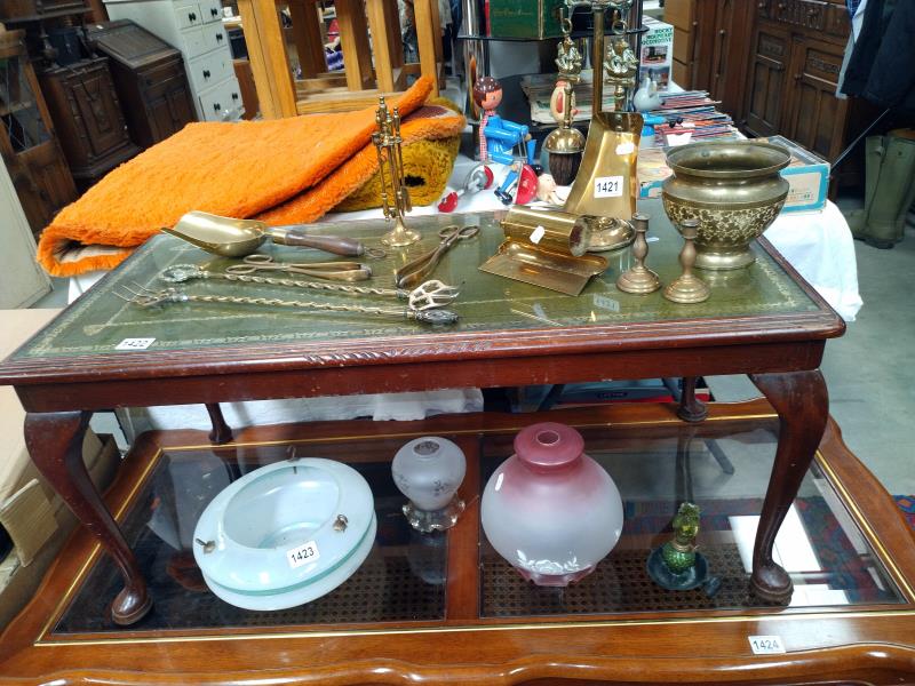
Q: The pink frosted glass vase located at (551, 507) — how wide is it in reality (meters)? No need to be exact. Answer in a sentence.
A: The true width of the pink frosted glass vase located at (551, 507) is 0.17 meters.
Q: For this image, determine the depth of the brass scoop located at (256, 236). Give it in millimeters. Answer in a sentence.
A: The range from the camera to the brass scoop located at (256, 236) is 1226 millimeters.
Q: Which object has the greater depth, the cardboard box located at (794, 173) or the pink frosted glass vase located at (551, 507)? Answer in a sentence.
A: Between the cardboard box located at (794, 173) and the pink frosted glass vase located at (551, 507), the object deeper in the scene is the cardboard box.
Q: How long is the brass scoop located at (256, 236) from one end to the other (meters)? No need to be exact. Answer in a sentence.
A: The object referred to as the brass scoop located at (256, 236) is roughly 0.29 meters long.
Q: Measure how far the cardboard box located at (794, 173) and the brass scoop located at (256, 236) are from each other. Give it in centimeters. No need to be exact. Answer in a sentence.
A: The estimated distance from the brass scoop located at (256, 236) to the cardboard box located at (794, 173) is 82 centimeters.
